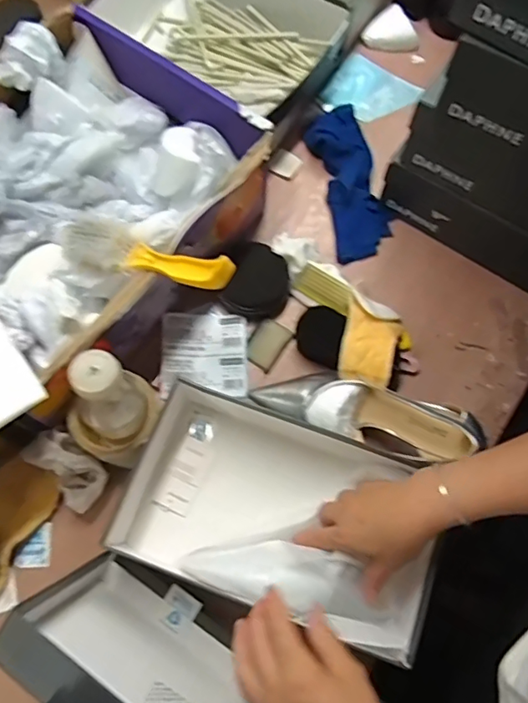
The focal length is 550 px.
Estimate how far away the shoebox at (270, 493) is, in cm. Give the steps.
Edge pixels: (134, 472), (430, 585)
Actual size across the line of sight ~ 32.8 cm
Size in pixels = sqrt((430 - 134)**2 + (585 - 472)**2) = 317 px
Distance from the camera = focal length * actual size / size in pixels = 550 * 32.8 / 317 = 56.9 cm
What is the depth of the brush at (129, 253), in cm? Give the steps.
Edge pixels: (62, 236), (234, 272)
Actual size across the line of sight ~ 17.4 cm
Size in pixels = sqrt((234 - 62)**2 + (272 - 236)**2) = 176 px
Distance from the camera = focal length * actual size / size in pixels = 550 * 17.4 / 176 = 54.4 cm
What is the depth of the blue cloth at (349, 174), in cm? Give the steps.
Edge pixels: (330, 111), (371, 257)
Actual size across the line of sight ~ 20.6 cm
Size in pixels = sqrt((371 - 330)**2 + (257 - 111)**2) = 152 px
Distance from the camera = focal length * actual size / size in pixels = 550 * 20.6 / 152 = 74.5 cm
